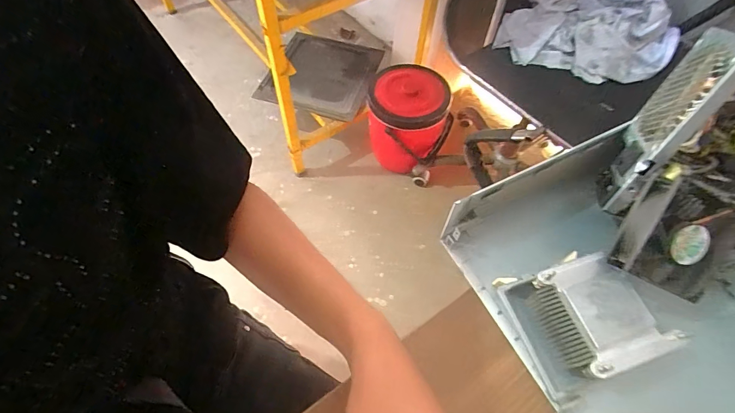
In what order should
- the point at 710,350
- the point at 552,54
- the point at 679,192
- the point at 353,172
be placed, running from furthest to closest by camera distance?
the point at 353,172 > the point at 552,54 > the point at 710,350 > the point at 679,192

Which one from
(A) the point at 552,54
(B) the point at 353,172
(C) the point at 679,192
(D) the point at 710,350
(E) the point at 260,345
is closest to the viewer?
(C) the point at 679,192

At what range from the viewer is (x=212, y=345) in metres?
0.420

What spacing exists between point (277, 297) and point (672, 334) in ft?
1.025

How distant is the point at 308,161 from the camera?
1.329 m

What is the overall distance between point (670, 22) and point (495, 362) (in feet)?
3.364

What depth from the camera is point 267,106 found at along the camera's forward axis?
141.5cm

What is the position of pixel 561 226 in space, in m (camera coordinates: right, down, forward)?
(0.193, 0.020, 0.378)

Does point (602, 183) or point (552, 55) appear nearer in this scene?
point (602, 183)

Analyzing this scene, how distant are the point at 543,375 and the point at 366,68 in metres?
1.232

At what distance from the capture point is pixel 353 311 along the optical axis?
10.75 inches

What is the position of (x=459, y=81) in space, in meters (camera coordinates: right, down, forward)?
(0.365, -0.498, 1.509)

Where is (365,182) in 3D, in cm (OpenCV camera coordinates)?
(-0.6, -7.9, 125.7)

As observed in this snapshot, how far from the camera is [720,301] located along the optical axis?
1.127ft

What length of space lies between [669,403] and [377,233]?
3.003ft

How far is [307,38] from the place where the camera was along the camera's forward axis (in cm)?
137.0

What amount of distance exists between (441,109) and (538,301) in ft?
2.844

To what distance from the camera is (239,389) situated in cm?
40.4

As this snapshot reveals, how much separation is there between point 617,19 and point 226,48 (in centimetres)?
135.5

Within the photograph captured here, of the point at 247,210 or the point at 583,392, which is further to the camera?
the point at 247,210

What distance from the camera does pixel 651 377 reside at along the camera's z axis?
305 millimetres

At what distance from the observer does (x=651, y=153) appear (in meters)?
0.301

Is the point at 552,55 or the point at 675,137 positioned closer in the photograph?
the point at 675,137
